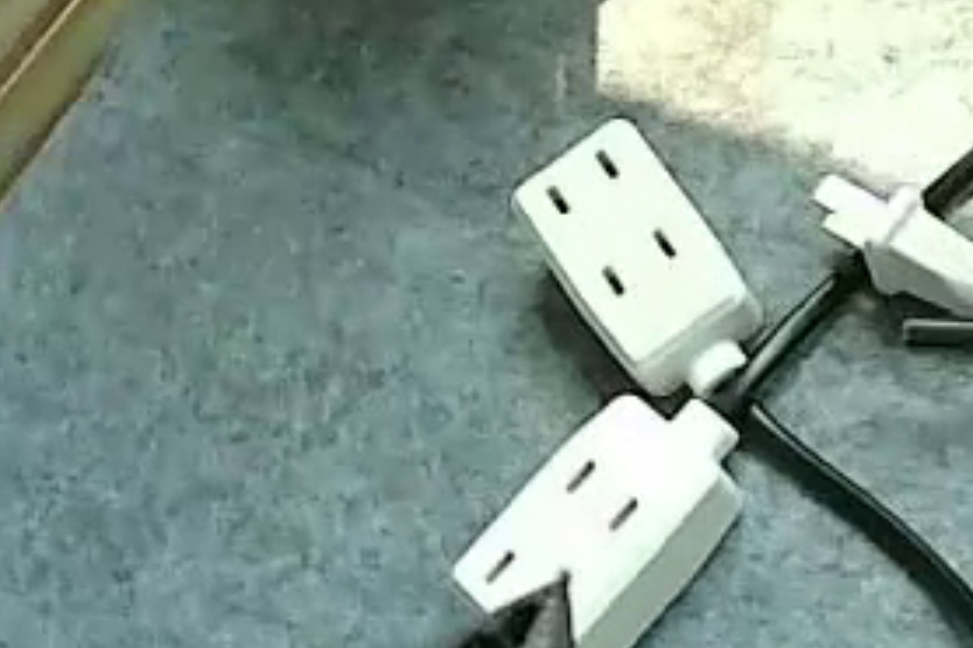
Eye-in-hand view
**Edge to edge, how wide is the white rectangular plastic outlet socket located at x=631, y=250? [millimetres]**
roughly 29 millimetres

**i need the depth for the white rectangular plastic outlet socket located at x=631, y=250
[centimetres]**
roughly 30 centimetres

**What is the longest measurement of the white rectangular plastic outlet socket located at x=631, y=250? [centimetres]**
roughly 5 centimetres

